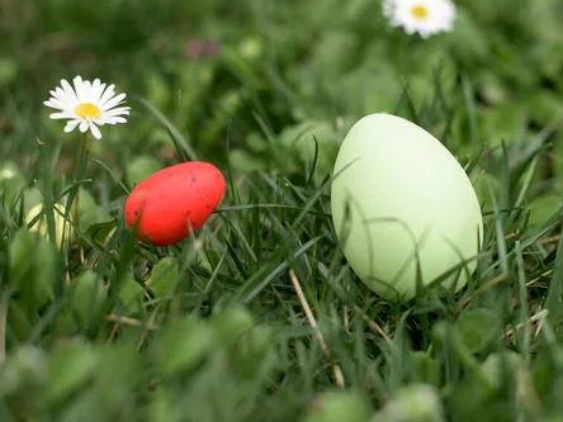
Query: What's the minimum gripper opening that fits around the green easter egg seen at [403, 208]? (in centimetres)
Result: About 4.0 cm.
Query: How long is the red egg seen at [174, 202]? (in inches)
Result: Approximately 1.2 in.
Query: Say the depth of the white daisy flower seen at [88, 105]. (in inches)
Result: Maybe 14.8 in.
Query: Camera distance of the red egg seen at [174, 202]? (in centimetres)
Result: Roughly 35.7 cm from the viewpoint.
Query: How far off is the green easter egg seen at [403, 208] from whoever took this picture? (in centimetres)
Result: I'd say 35.4 cm.
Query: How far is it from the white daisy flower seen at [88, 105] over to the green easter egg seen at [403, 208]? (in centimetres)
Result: Roughly 10.1 cm in a straight line.
